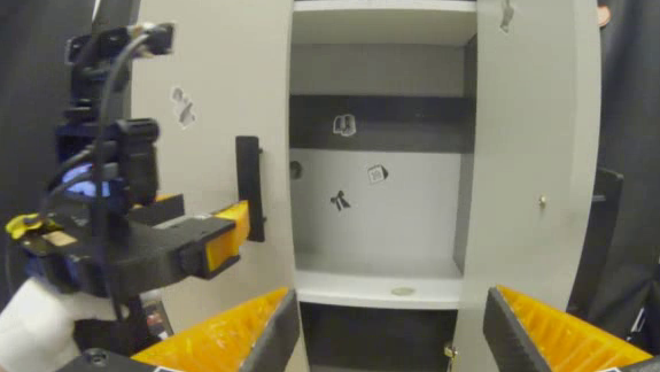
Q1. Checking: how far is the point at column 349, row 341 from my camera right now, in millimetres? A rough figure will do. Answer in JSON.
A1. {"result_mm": 734}

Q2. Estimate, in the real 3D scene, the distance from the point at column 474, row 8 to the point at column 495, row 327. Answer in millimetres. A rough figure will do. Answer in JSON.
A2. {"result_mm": 398}

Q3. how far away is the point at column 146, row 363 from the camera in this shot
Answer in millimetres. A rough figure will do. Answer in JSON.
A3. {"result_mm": 83}

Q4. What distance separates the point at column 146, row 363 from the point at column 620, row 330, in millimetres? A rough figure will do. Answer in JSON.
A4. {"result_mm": 1478}

